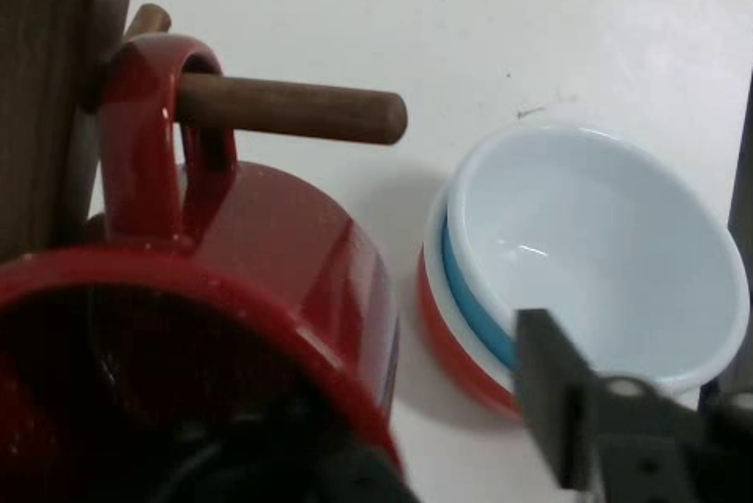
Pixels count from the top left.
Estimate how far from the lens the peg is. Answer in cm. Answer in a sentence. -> From the lens, the peg is about 17 cm away.
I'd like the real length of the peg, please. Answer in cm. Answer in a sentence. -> The actual length of the peg is close to 4 cm.
